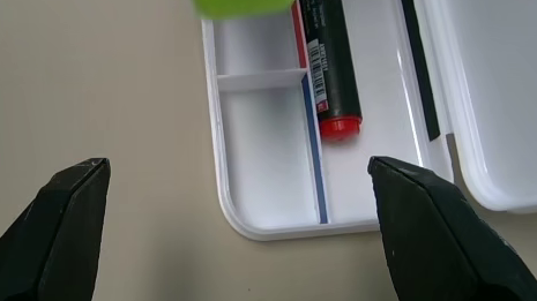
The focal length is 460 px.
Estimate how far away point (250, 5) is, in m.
0.112
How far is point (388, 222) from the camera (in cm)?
11.0
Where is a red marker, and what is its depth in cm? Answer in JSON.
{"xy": [321, 10], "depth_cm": 18.1}
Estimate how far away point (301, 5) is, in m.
0.185
